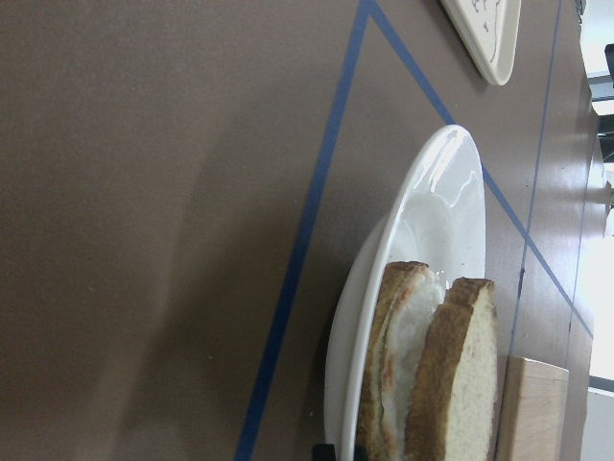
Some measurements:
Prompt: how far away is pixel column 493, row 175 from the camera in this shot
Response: 408 mm or so.

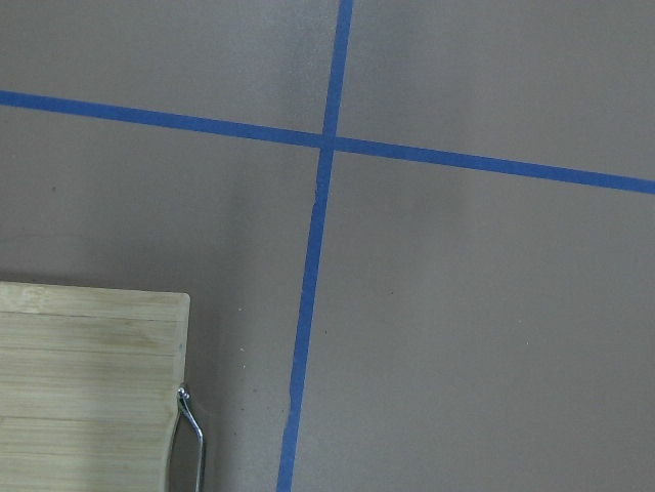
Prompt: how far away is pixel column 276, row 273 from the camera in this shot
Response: 346 mm or so.

